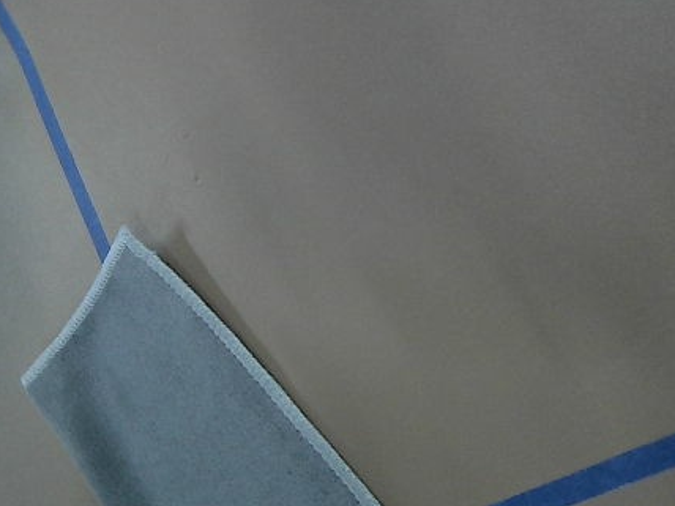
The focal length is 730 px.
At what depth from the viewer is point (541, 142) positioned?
0.837 feet

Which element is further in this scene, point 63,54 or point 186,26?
point 63,54

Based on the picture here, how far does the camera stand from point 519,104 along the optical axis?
0.847ft

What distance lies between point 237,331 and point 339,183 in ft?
0.290

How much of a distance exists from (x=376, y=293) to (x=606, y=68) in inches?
4.88

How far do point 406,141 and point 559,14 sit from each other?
0.074 m

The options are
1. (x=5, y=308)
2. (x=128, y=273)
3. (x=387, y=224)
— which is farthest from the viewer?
(x=5, y=308)

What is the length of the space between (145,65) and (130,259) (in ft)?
0.319

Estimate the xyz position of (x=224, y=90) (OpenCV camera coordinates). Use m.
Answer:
(-0.052, -0.075, 0.332)

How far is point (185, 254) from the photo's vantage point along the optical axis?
354mm

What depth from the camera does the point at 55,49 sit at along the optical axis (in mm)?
393

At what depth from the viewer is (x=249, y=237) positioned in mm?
331

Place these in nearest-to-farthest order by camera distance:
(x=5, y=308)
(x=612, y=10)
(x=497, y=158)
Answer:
(x=612, y=10)
(x=497, y=158)
(x=5, y=308)

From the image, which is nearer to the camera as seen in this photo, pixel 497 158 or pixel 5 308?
pixel 497 158

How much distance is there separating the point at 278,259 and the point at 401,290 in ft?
0.204

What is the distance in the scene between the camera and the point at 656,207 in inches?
9.30

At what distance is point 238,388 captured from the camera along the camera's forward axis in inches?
13.46

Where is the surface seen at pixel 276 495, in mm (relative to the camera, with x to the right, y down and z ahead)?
(-27, 108, 335)

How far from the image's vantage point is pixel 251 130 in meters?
0.326

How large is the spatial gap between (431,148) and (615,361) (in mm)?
102

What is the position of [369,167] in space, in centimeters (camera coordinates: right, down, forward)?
(1.3, -3.5, 29.4)

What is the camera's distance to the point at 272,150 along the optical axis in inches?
12.62

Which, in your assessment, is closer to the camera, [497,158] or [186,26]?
[497,158]
